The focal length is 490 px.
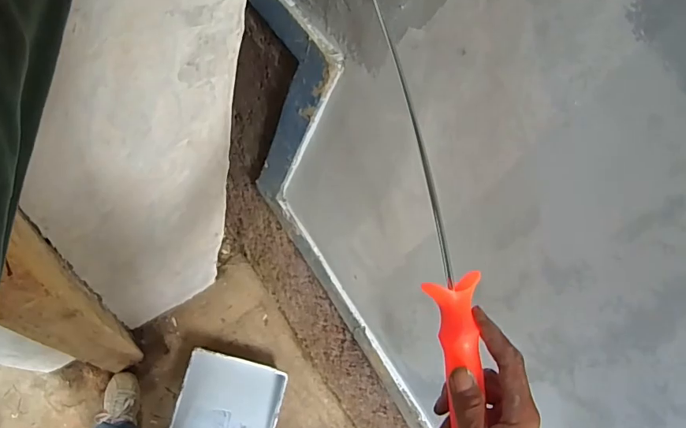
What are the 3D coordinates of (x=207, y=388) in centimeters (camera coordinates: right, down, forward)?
(-34.8, 47.1, 121.0)

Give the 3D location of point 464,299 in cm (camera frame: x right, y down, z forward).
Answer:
(9.1, 6.3, 35.0)

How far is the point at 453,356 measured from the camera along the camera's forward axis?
0.345 metres

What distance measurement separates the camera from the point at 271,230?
111.4 centimetres

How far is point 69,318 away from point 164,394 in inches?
28.42

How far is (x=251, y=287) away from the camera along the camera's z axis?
138.0cm

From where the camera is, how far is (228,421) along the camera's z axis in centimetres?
120.5

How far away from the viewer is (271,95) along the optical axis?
31.33 inches

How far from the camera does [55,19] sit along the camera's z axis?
0.191 metres

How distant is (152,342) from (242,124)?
2.273 feet

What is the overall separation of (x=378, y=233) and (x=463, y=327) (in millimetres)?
388

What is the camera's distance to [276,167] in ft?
2.961

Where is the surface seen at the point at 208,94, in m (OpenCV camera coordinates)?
(-0.152, -0.138, 0.534)

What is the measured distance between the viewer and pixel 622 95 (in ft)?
1.090

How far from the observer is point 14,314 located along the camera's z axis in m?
0.444
